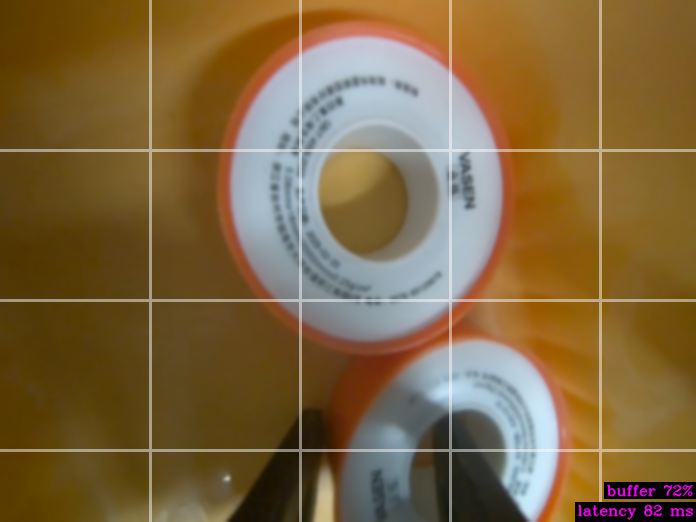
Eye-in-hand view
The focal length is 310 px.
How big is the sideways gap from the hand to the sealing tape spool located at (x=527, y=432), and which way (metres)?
right: 0.039
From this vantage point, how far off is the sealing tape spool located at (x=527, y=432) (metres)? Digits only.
0.086
